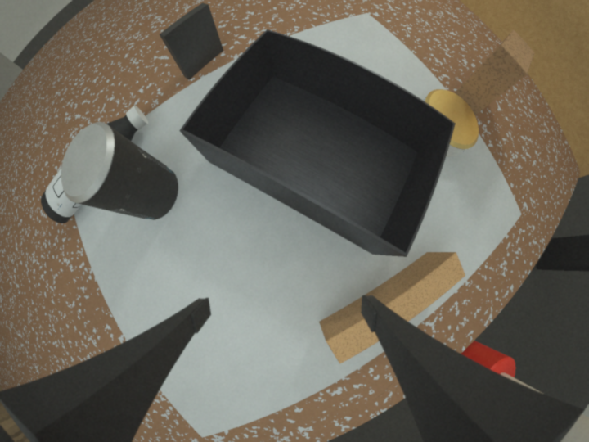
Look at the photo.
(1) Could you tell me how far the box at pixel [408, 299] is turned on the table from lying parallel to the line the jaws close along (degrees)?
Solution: 28
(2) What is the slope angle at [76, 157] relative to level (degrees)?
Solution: 0
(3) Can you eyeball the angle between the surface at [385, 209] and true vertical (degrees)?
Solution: 90
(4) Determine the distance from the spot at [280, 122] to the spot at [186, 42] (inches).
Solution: 6.2
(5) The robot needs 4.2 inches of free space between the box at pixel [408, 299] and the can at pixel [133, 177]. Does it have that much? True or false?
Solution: true
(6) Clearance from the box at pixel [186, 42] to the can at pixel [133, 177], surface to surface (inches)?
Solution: 5.0
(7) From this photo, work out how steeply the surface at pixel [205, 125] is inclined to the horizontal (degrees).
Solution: 90
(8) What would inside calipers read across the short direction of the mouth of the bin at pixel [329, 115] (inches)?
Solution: 5.2
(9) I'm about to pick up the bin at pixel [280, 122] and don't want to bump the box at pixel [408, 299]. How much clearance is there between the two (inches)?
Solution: 1.3
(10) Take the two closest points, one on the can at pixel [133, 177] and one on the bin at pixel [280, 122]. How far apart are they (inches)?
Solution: 1.6
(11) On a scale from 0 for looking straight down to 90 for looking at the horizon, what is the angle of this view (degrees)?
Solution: 6
